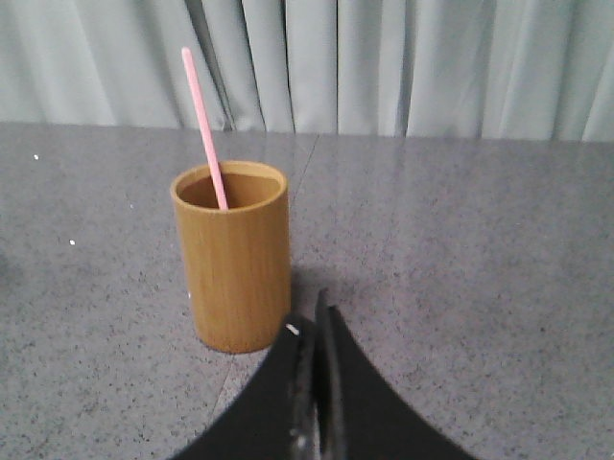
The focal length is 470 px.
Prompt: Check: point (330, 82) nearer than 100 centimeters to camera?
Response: yes

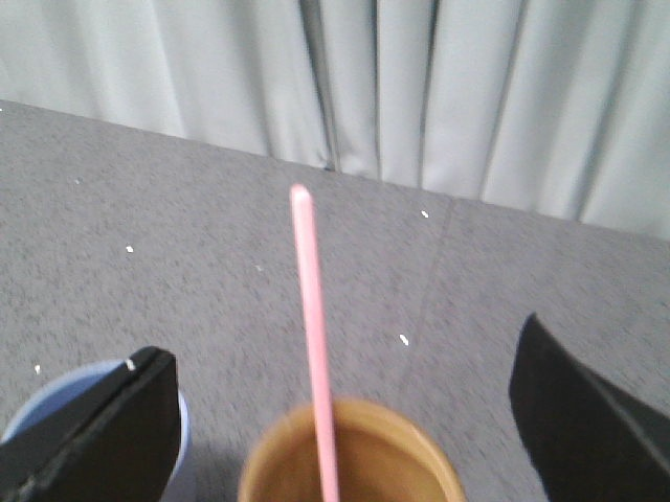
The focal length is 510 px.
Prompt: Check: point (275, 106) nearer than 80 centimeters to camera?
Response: yes

